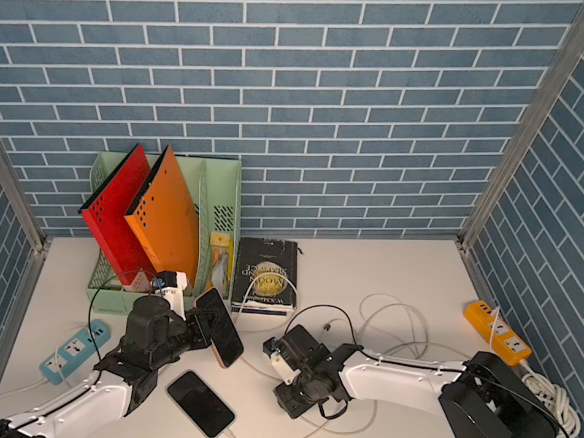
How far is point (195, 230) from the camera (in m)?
1.04
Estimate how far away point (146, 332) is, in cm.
65.7
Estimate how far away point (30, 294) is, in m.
1.12
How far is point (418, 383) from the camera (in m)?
0.55
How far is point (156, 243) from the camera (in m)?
0.89
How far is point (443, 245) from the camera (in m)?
1.25
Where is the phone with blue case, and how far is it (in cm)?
(210, 414), 91.3 cm
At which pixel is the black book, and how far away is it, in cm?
(265, 283), 110.2 cm
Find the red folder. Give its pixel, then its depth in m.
(105, 211), 0.887 m
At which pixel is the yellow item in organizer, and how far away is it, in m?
(221, 275), 1.096 m
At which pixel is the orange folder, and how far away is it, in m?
(158, 213), 0.886 m
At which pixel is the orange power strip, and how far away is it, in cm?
(482, 316), 104.4 cm
